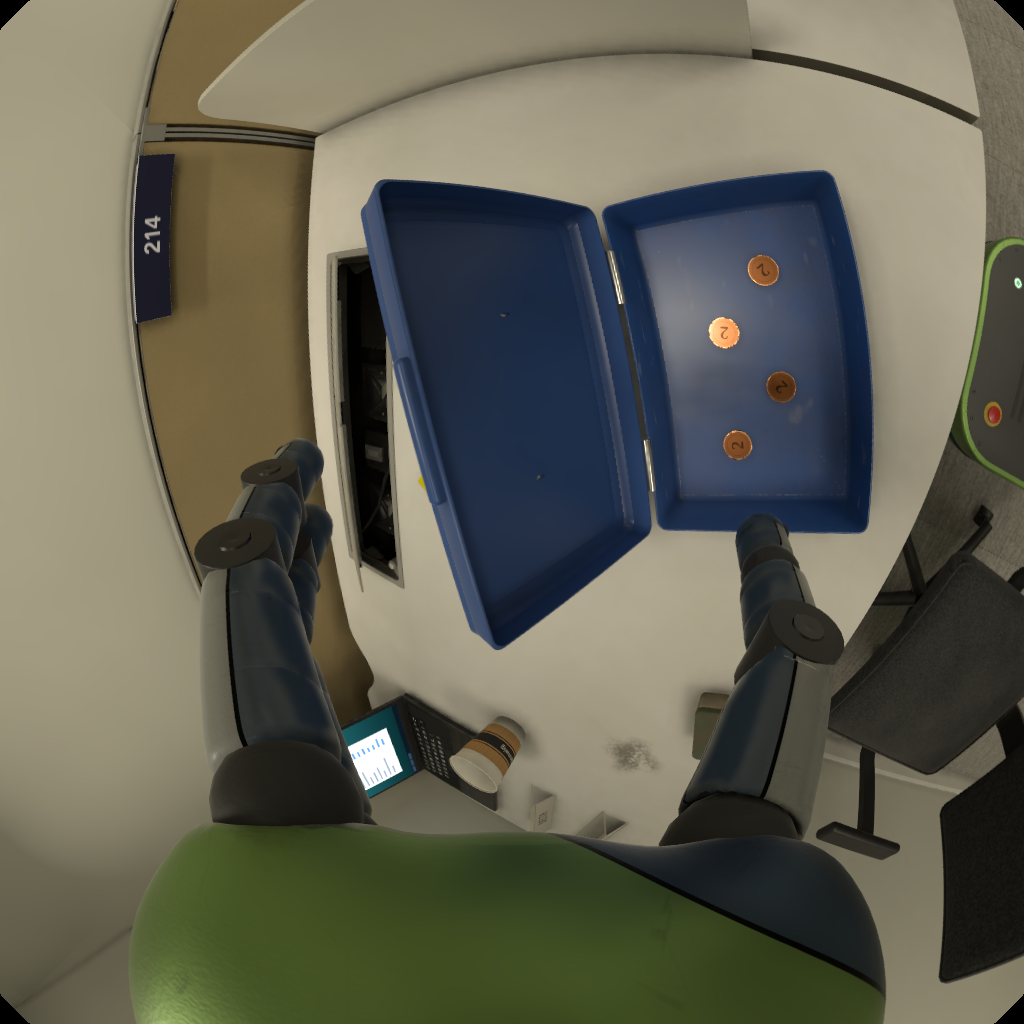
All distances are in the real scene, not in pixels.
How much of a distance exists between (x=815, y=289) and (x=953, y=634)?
2.263 feet

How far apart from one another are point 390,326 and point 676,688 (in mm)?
462

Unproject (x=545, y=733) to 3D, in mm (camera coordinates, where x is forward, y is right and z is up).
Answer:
(609, 53, -352)

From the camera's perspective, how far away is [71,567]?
1.158 feet

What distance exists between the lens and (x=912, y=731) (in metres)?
0.50

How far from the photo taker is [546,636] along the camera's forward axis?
51.6 centimetres

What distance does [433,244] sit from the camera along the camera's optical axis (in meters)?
0.20

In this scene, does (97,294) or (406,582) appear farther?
(406,582)

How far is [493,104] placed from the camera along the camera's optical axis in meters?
0.28

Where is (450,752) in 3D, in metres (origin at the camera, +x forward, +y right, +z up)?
(0.795, -0.131, -0.511)

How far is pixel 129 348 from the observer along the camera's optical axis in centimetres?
36.1

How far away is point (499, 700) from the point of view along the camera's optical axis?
2.082 feet

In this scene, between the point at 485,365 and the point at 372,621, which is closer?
the point at 485,365

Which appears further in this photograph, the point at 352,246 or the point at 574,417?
the point at 352,246

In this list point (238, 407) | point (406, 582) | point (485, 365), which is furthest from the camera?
point (406, 582)

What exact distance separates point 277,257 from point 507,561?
1.822 feet

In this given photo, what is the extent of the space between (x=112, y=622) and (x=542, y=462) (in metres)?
0.67

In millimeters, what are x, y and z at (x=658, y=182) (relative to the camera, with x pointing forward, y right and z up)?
(251, 116, 261)

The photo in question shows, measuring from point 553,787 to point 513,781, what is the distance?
0.352ft

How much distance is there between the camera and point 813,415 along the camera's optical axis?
26.2 centimetres

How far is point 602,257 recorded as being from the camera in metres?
0.25

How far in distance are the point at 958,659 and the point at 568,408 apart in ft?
2.79

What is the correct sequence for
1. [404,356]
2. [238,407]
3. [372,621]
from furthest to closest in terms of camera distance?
1. [372,621]
2. [238,407]
3. [404,356]
